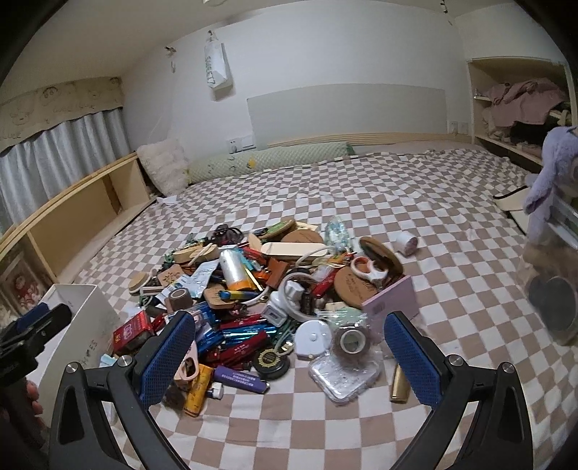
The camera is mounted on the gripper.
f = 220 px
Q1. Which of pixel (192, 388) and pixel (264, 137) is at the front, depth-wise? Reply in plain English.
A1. Looks like pixel (192, 388).

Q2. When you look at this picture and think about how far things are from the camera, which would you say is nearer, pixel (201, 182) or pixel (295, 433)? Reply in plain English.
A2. It's pixel (295, 433).

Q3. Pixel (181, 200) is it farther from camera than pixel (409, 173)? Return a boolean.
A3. True

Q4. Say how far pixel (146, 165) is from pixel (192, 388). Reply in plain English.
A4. About 42.5 inches apart.

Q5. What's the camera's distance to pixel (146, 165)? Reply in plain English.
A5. 35.4 inches from the camera.

